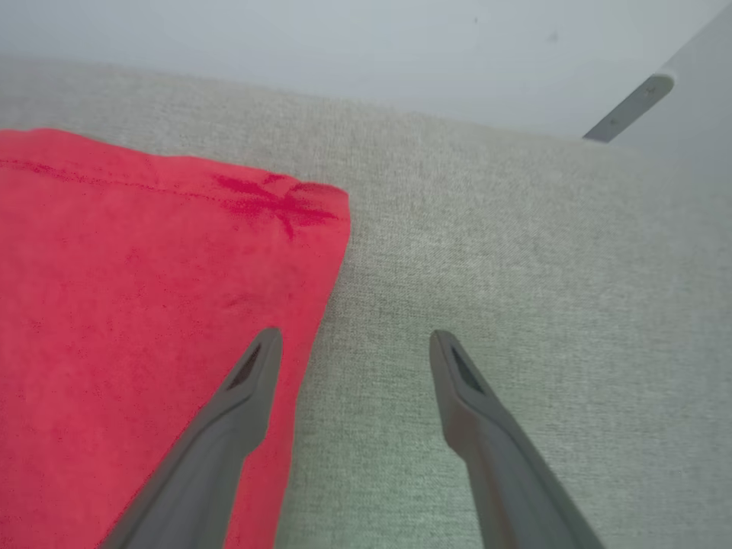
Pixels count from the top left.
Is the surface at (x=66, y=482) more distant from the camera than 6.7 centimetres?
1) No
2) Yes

2

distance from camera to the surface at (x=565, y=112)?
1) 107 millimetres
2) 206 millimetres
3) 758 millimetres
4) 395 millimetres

4

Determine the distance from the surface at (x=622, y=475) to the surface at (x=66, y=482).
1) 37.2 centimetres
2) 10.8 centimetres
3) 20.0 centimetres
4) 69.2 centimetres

3

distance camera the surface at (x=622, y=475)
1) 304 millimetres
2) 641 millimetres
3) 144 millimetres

3

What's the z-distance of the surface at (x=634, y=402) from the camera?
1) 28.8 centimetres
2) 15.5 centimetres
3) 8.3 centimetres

2

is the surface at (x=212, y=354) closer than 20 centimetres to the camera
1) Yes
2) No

1

